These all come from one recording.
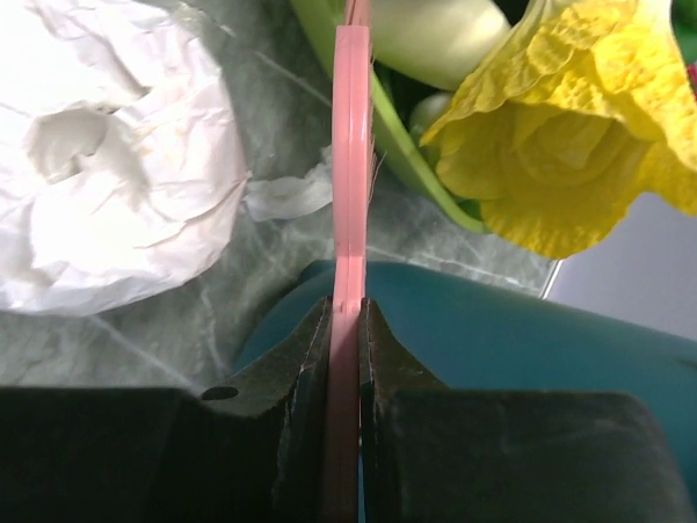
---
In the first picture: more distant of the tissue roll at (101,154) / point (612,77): point (612,77)
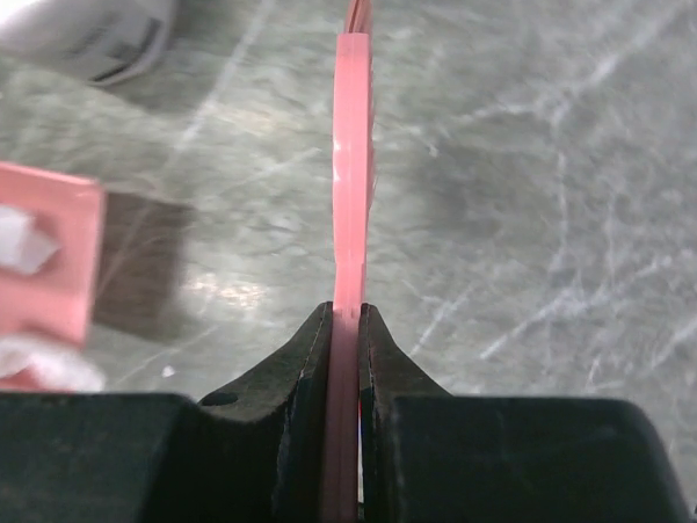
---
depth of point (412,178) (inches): 13
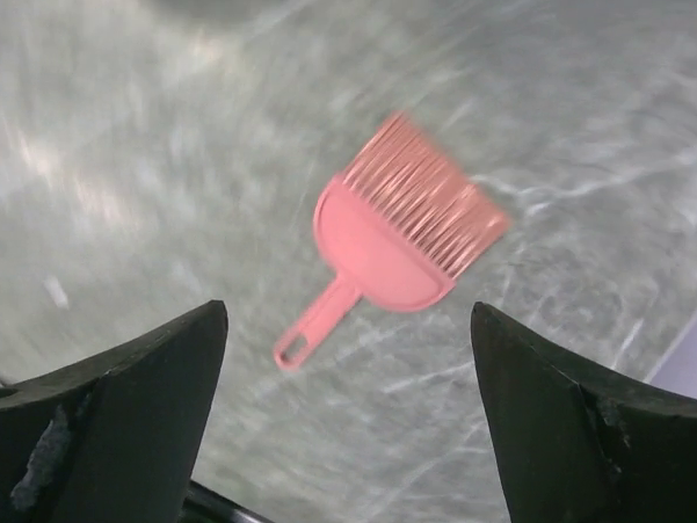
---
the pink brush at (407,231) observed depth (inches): 13
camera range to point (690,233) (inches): 14
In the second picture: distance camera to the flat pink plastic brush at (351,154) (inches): 5
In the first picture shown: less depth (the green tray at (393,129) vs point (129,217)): point (129,217)
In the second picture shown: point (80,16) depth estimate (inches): 10
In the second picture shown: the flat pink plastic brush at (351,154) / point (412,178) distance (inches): 8
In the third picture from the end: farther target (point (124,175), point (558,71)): point (558,71)
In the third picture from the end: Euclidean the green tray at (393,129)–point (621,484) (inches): 9
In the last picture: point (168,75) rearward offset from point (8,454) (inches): 9
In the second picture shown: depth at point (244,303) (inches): 14
